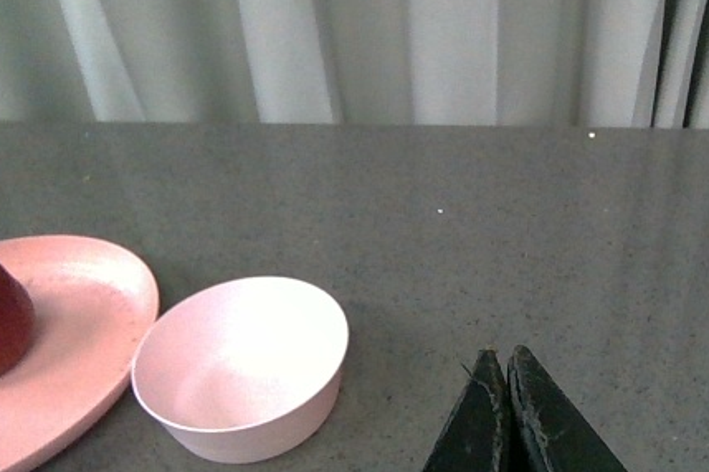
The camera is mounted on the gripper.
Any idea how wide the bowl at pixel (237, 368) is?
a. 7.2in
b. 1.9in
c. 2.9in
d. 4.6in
d

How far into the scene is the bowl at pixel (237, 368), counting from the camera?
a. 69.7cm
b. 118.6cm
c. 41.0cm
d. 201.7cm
c

